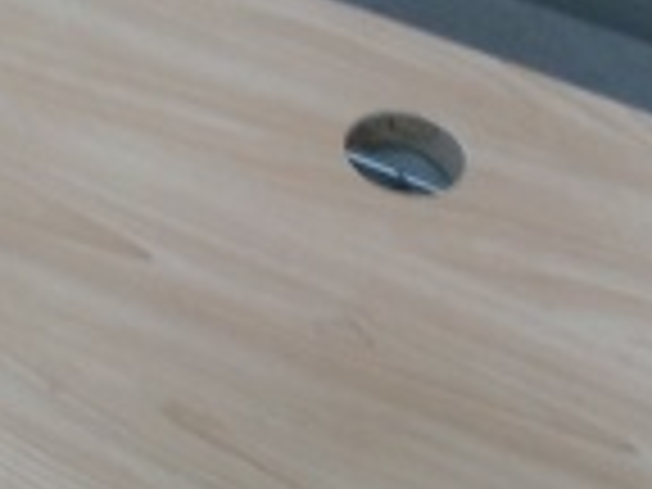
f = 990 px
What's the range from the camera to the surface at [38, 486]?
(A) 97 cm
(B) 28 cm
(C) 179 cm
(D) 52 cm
(B)
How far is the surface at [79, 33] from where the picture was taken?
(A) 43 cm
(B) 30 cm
(A)
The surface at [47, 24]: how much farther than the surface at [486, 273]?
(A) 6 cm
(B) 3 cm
(A)
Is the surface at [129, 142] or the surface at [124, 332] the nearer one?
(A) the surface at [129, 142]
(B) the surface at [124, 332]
(B)
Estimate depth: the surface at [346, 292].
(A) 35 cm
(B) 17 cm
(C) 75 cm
(A)
